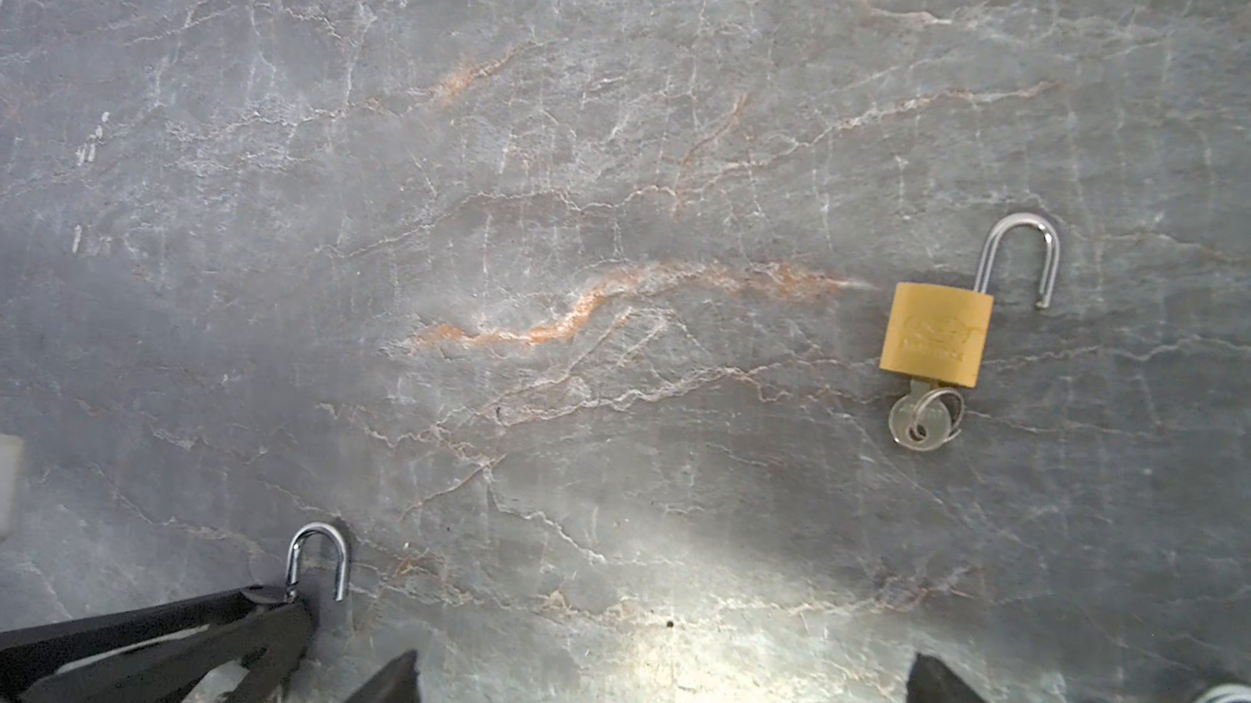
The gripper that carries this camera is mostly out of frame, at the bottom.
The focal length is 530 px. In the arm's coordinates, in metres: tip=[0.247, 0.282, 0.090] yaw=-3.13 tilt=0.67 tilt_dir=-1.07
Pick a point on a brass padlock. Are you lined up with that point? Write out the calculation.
Brass padlock: at (935, 333)
Going straight down, the gripper lands at: (742, 583)
Gap right in the image ≈ 0.057 m
Gap up in the image ≈ 0.069 m
Image right, in the arm's axes = (cos(yaw), sin(yaw)) = (cos(-3.13), sin(-3.13)) = (-1.000, -0.012)
Image up, in the arm's axes = (-sin(yaw), cos(yaw)) = (0.012, -1.000)
Move = gap right × image right + gap up × image up = 0.057 × (-1.000, -0.012) + 0.069 × (0.012, -1.000) = (-0.056, -0.070) m
Goal = tip + move = (0.247, 0.282) + (-0.056, -0.070) = (0.191, 0.212) m
Distance to move = √((-0.056)² + (-0.070)²) = 0.090 m
Lined up (within 0.02 m)? 0.090 ≥ 0.02, so no
